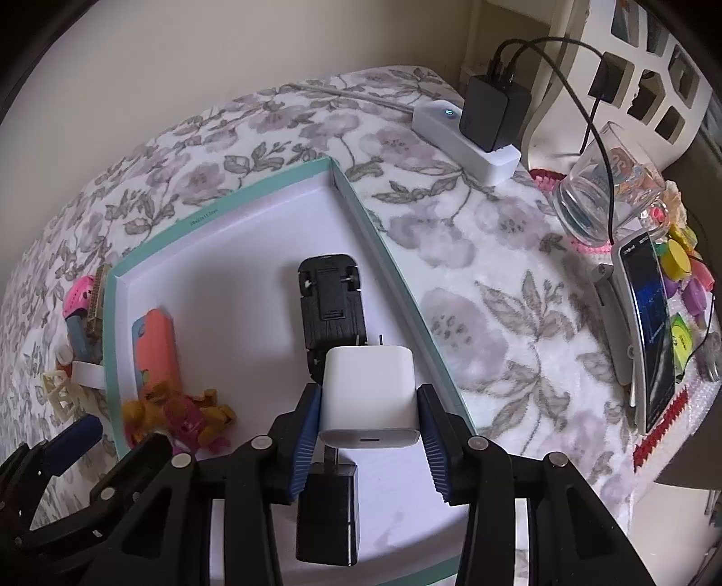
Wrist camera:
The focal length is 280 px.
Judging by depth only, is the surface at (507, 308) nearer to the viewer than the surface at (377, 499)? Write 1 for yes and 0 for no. 0
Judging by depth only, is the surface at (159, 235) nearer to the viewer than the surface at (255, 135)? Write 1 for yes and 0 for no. 1
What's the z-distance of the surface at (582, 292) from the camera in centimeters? 17.8 cm
